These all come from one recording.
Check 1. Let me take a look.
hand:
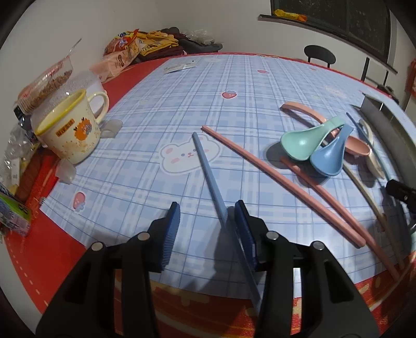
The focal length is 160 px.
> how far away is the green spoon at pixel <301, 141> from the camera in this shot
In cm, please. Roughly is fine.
15 cm
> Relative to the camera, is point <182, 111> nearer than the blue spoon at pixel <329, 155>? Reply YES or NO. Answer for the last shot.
NO
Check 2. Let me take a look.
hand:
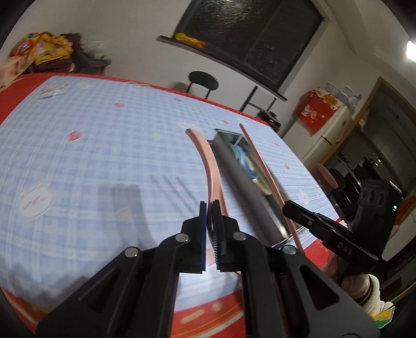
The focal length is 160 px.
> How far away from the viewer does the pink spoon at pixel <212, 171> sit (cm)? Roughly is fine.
14 cm
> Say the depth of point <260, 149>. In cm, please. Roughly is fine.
52 cm
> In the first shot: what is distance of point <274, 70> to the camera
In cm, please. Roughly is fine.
33 cm
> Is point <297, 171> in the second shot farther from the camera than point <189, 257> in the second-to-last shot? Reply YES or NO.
YES
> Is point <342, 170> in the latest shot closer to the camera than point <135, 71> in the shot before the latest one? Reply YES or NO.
NO
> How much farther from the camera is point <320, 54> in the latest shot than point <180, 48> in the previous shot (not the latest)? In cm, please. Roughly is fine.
60 cm
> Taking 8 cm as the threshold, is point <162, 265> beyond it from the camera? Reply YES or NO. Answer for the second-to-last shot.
NO
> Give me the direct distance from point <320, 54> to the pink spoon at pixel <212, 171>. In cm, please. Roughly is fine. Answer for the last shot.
228 cm
